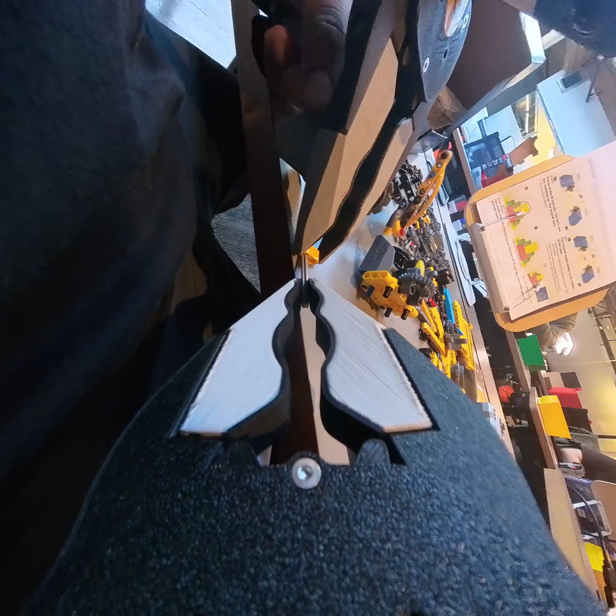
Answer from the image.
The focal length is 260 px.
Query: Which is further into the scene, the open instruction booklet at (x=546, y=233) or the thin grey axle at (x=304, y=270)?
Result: The open instruction booklet.
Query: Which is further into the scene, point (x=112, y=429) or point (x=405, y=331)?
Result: Point (x=405, y=331).
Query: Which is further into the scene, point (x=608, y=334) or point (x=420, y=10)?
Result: Point (x=608, y=334).
